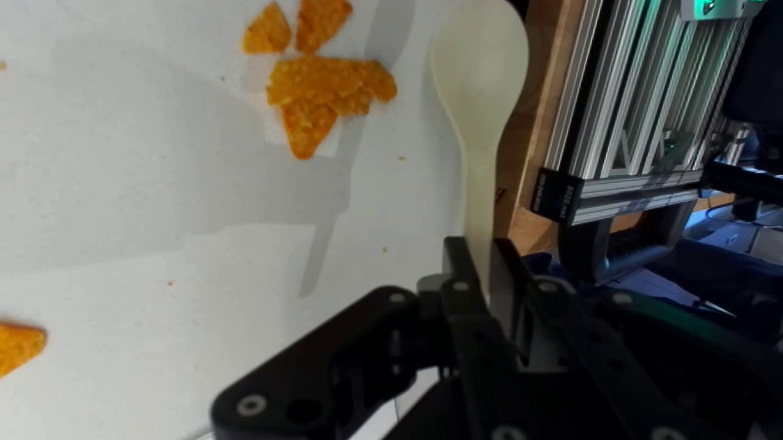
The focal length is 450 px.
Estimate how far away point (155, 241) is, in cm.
14.7
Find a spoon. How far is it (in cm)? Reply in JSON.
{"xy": [479, 49], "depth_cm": 17.3}
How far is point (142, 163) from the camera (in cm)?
13.7
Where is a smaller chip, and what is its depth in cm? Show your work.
Position in the image: (308, 118)
Edge pixels: (286, 133), (334, 121)
Size in pixels = √((334 - 286)² + (133 - 121)²) = 49 px
True size ≈ 1.9 cm
Distance = focal length × true size / size in pixels = 450 × 1.9 / 49 = 17.4 cm
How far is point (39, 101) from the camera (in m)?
0.12
